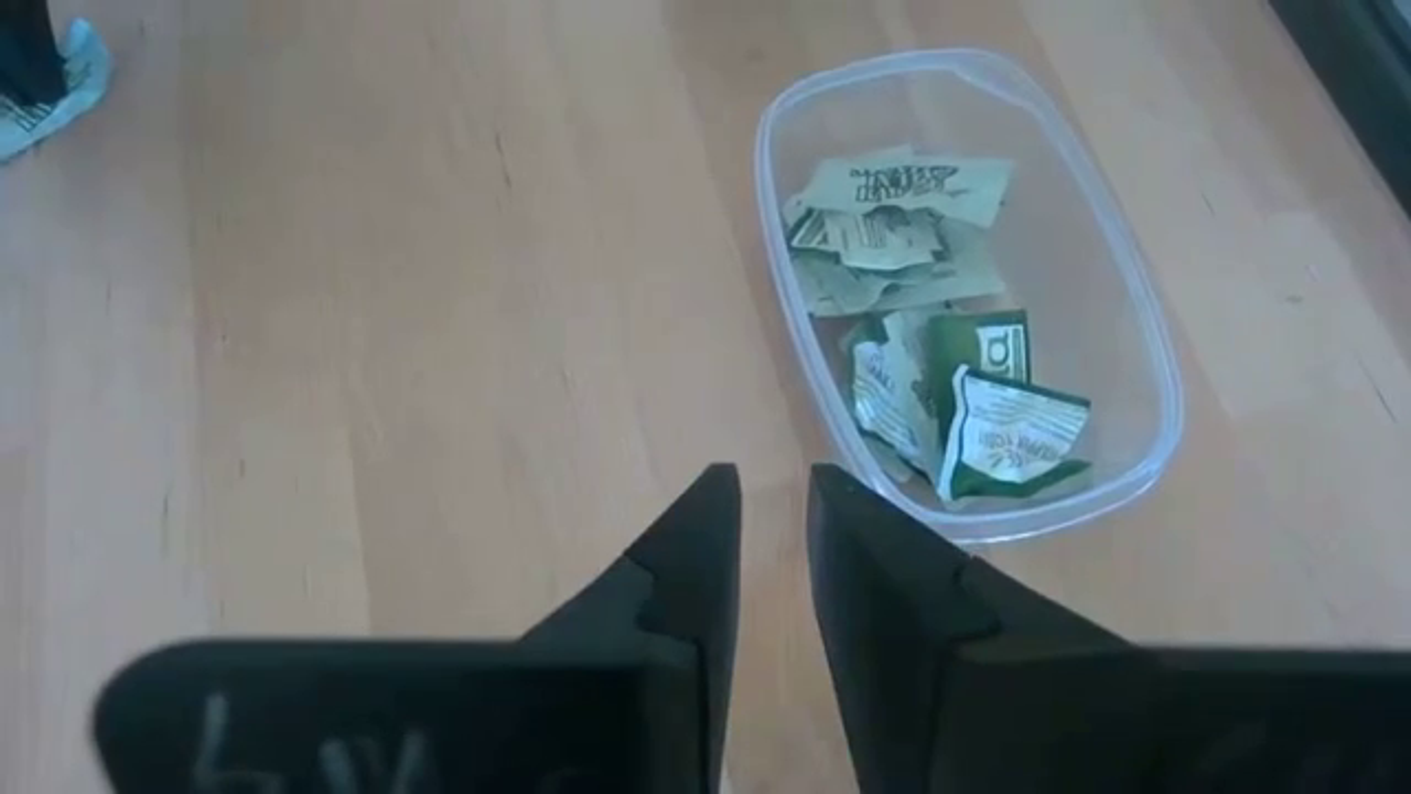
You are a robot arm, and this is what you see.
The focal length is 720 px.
[INFO] the green-and-white Stevia sachet near (1017, 422) depth from viewpoint: 21.1 centimeters
[INFO] required jaw opening for the green-and-white Stevia sachet near (1017, 422): 3.8 centimeters
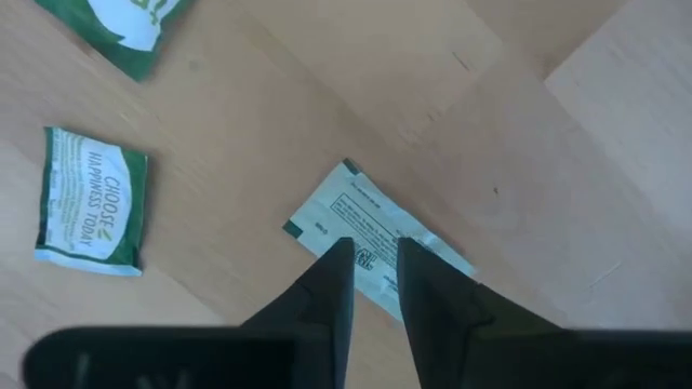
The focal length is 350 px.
[INFO] the pale green Stevia sachet near (94, 171) depth from viewpoint: 12.6 centimeters
[INFO] required jaw opening for the pale green Stevia sachet near (94, 171): 4.0 centimeters
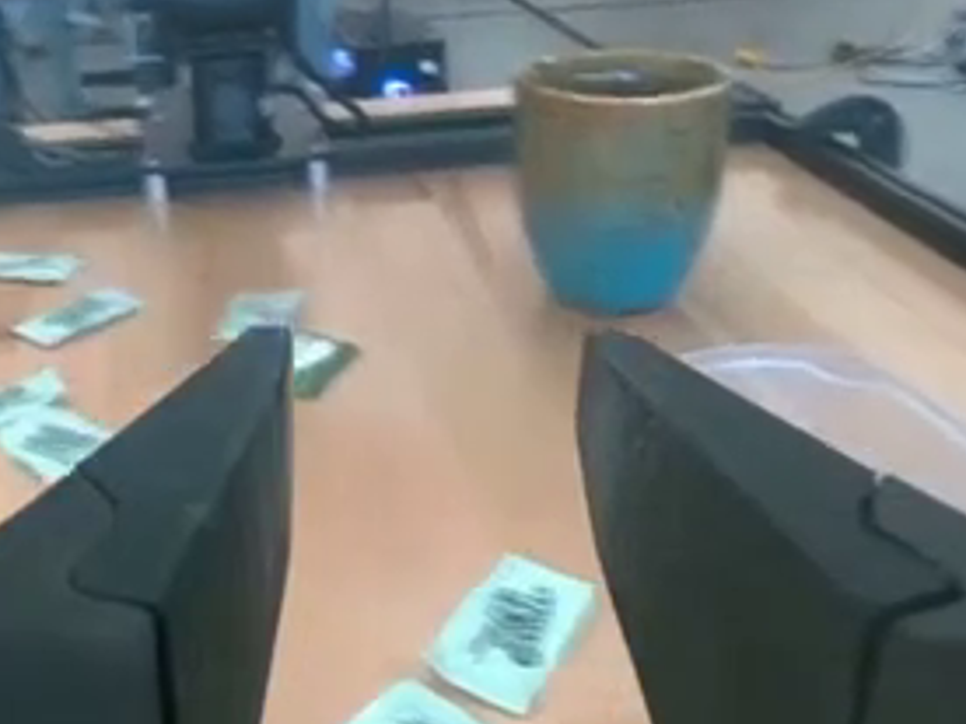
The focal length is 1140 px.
[INFO] the green-and-white sachet near (505, 641) depth from viewpoint: 34.4 centimeters
[INFO] required jaw opening for the green-and-white sachet near (505, 641): 3.4 centimeters
